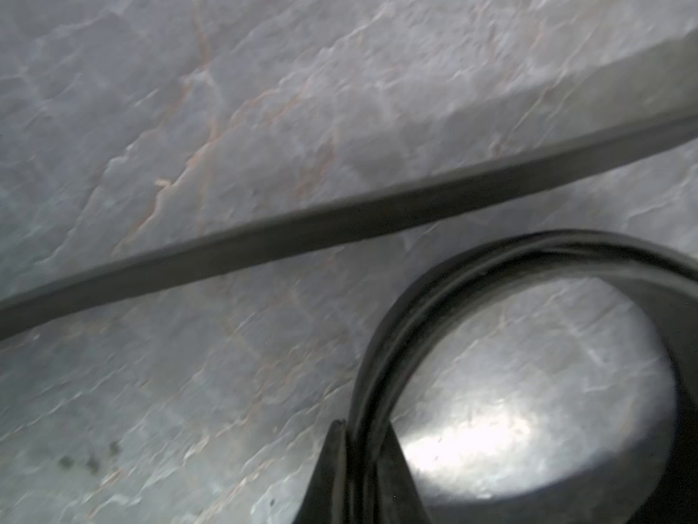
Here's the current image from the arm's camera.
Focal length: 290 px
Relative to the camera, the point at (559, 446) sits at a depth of 0.106m.
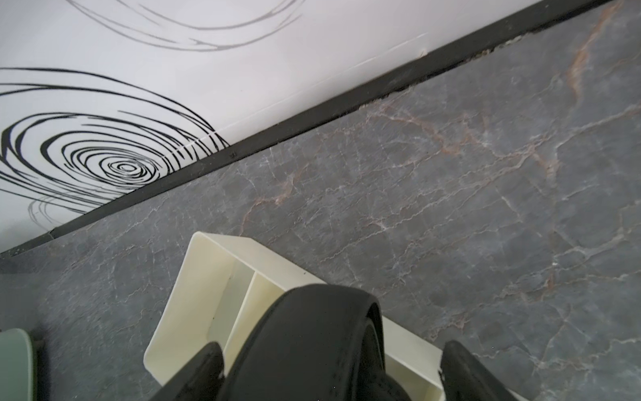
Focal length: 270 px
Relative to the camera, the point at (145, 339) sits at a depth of 0.319m.
